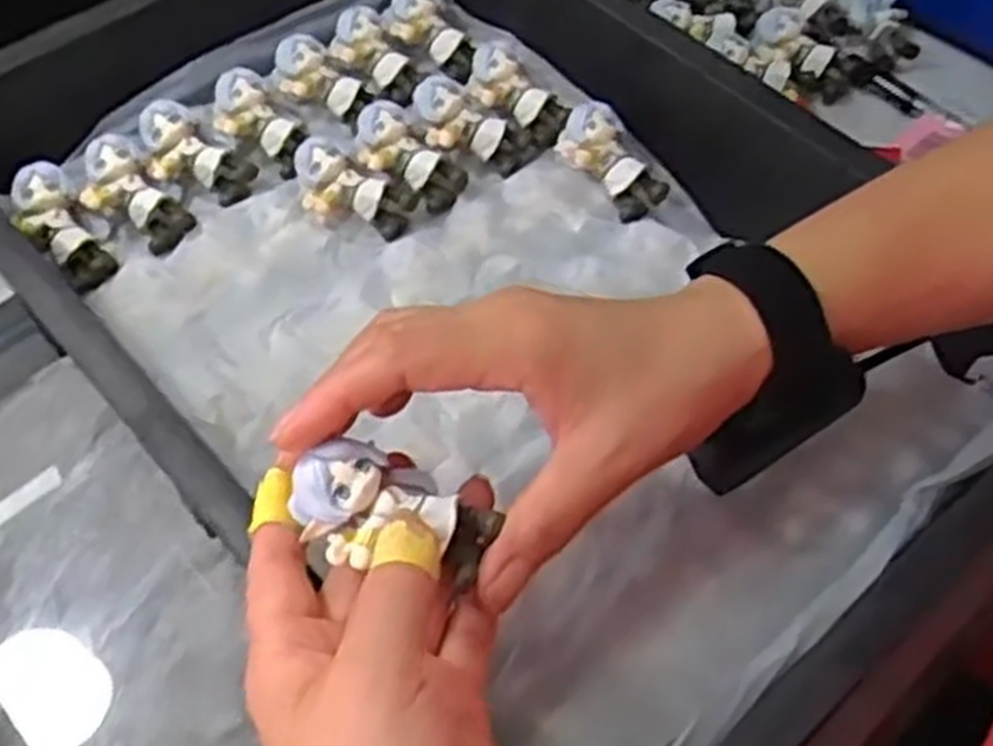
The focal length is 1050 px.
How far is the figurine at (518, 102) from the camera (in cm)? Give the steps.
Opposite edges: (474, 54), (557, 137)
Actual span ≈ 6.3 cm
Apparent span = √((557 - 474)² + (137 - 54)²) = 117 px
Depth = focal length × actual span / apparent span = 1050 × 6.3 / 117 = 56.5 cm
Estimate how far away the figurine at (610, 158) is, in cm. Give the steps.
Opposite edges: (570, 109), (661, 202)
Actual span ≈ 6.6 cm
Apparent span = √((661 - 570)² + (202 - 109)²) = 130 px
Depth = focal length × actual span / apparent span = 1050 × 6.6 / 130 = 53.3 cm
